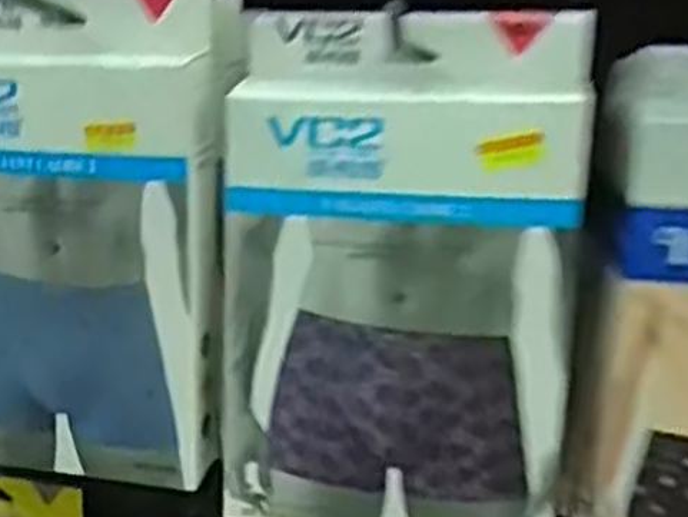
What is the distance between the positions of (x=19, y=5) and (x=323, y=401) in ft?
0.662

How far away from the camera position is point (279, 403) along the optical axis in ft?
1.394

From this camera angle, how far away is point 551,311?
16.10 inches

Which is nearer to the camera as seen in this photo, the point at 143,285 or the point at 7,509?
the point at 143,285

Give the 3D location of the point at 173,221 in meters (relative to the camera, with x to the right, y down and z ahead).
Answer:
(-0.067, -0.015, 0.411)

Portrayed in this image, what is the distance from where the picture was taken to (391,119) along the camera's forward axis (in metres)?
0.391

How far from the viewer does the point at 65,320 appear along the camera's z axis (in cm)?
42.0

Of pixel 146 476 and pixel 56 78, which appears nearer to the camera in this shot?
pixel 56 78

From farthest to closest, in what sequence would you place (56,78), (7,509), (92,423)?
(7,509)
(92,423)
(56,78)

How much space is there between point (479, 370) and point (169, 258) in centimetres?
12.7

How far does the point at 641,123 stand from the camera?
405 millimetres

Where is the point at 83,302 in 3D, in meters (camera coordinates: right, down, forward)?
(-0.105, 0.018, 0.416)

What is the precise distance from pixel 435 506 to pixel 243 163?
0.156 meters

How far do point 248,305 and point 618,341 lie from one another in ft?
0.464

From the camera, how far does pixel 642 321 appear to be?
41.2 cm

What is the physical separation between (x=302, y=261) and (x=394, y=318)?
0.041 m

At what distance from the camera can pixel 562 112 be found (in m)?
0.384

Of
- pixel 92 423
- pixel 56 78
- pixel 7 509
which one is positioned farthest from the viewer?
pixel 7 509

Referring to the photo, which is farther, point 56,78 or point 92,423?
point 92,423

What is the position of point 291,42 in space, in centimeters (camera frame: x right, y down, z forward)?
(-2.2, -8.6, 42.5)

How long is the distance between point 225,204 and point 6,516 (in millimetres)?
413

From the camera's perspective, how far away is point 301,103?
39.8 centimetres

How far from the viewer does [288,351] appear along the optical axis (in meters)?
0.416
